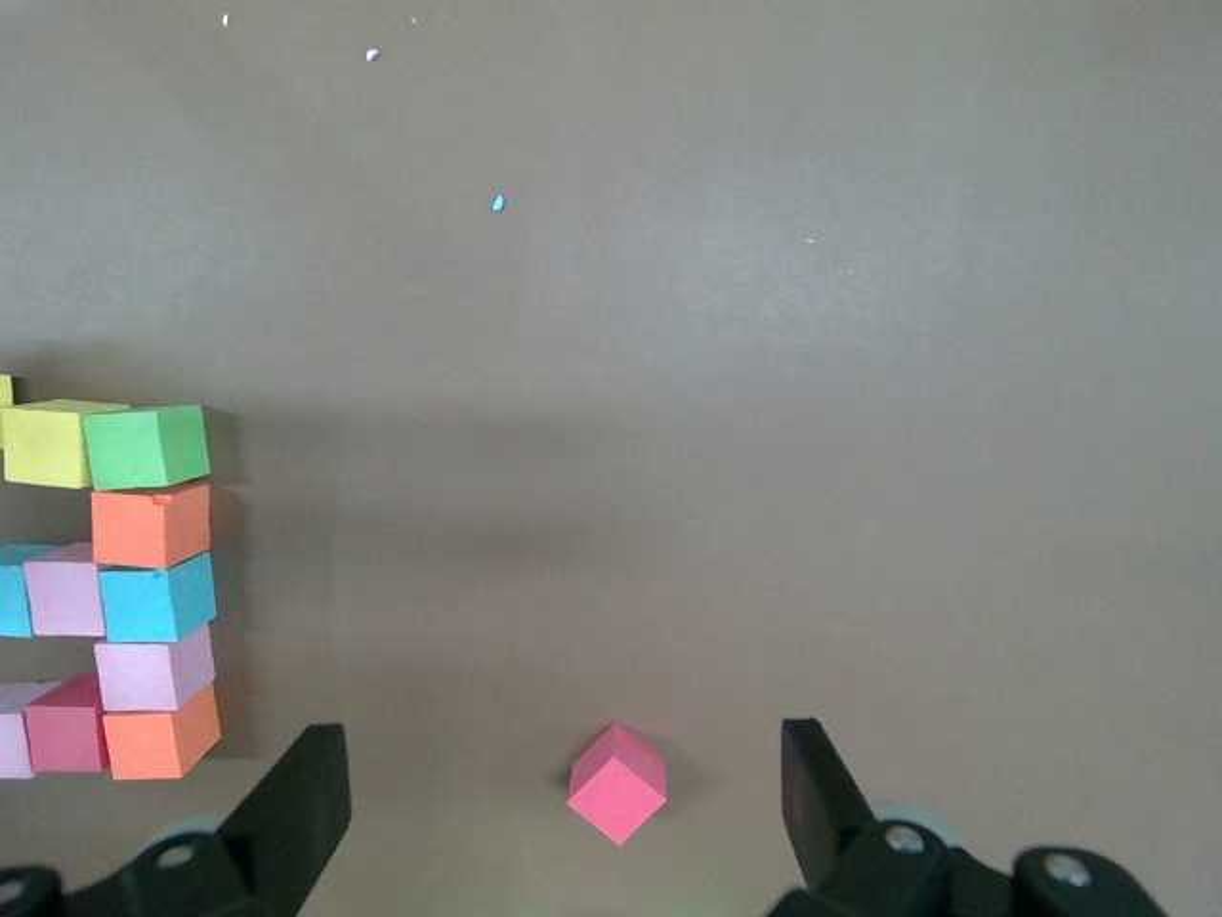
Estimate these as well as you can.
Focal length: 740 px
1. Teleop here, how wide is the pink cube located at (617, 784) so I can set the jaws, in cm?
8.1 cm
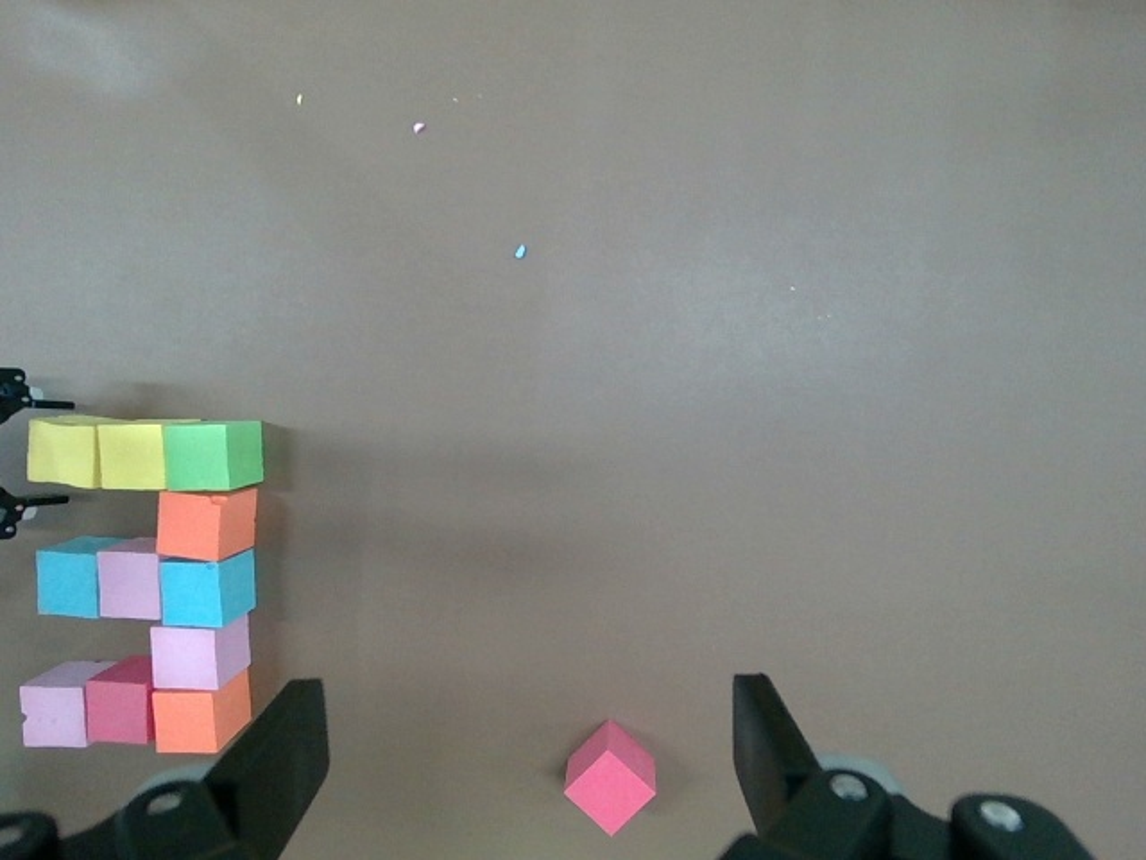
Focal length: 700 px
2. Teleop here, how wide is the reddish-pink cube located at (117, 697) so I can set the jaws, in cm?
6.4 cm
